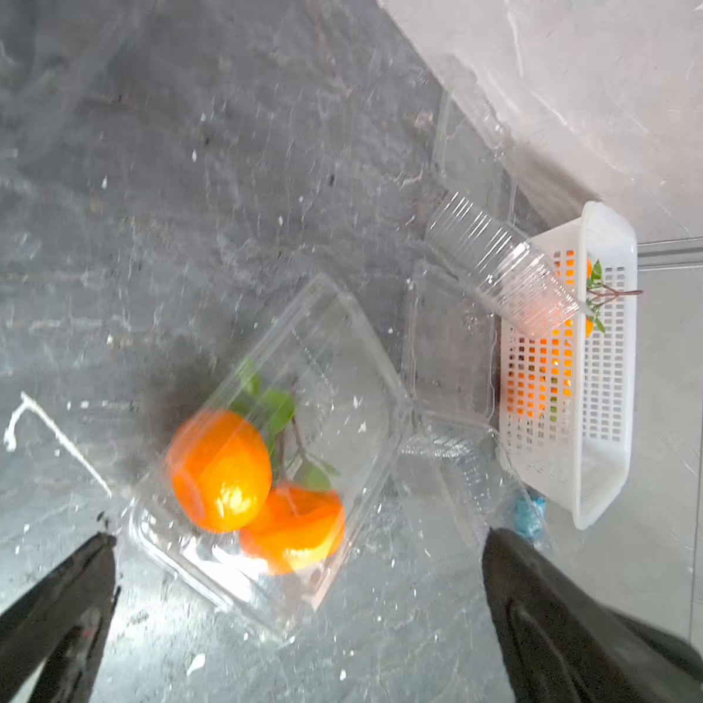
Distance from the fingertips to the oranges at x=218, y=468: 0.114 m.
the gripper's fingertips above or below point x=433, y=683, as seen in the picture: Above.
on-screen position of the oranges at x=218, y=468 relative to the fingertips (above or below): Above.
